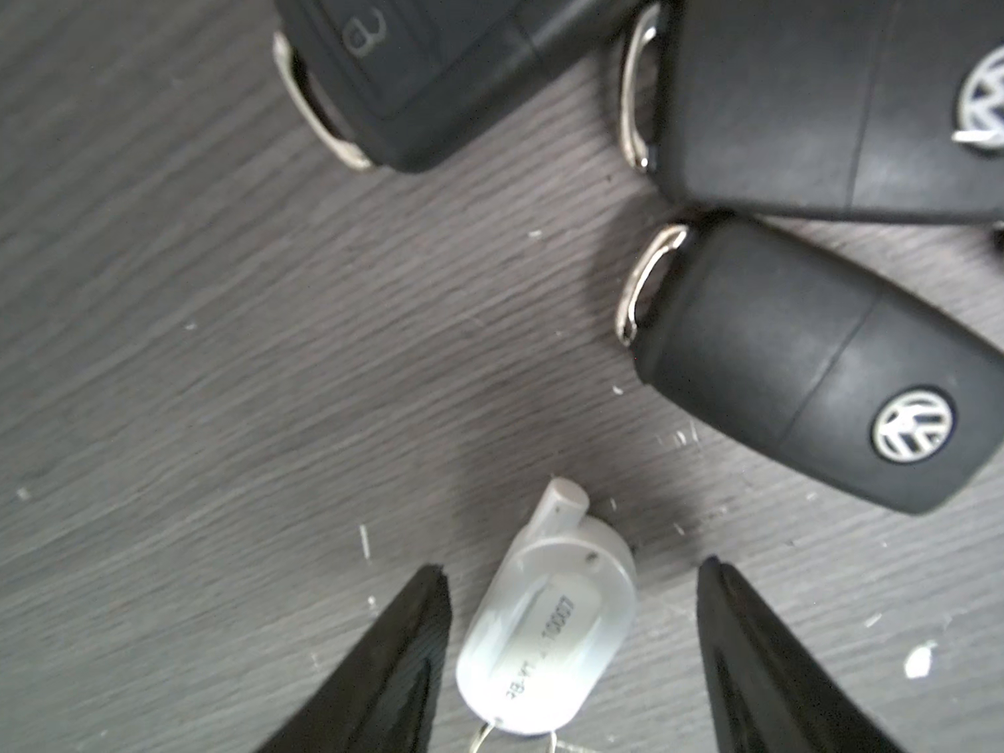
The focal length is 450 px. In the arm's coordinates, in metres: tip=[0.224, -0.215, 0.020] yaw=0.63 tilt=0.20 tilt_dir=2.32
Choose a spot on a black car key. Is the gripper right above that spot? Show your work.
Black car key: pixel (736, 325)
Spot straight below the gripper: (567, 593)
Error right in the image: about 0.027 m
Error up in the image: about 0.057 m
Image right, in the arm's axes = (cos(yaw), sin(yaw)) = (cos(0.63), sin(0.63)) = (0.808, 0.589)
Image up, in the arm's axes = (-sin(yaw), cos(yaw)) = (-0.589, 0.808)
Move = error right * image right + error up * image up = 0.027 * (0.808, 0.589) + 0.057 * (-0.589, 0.808) = (-0.012, 0.062) m
Goal = tip + move = (0.224, -0.215) + (-0.012, 0.062) = (0.212, -0.153) m
Distance to move = sqrt((-0.012)^2 + 0.062^2) = 0.063 m
Lined up (within 0.02 m)? 0.063 >= 0.02, so no
